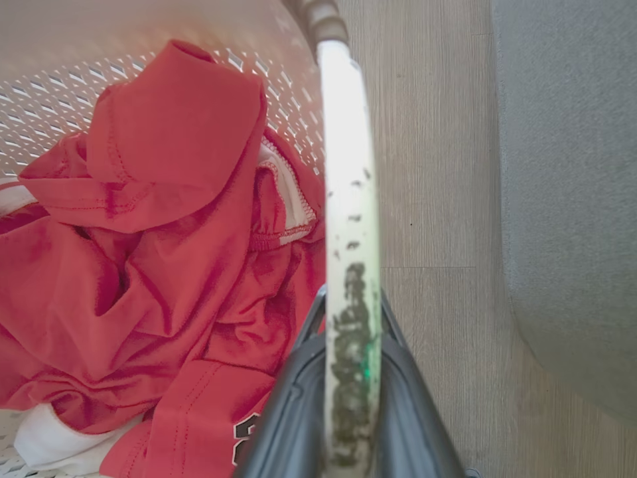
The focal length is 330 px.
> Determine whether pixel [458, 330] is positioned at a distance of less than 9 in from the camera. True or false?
False.
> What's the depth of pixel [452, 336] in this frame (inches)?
16.0 in.
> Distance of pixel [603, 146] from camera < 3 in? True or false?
False.
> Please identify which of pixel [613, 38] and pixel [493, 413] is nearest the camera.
Pixel [613, 38].
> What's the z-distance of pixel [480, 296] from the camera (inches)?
16.0 in.
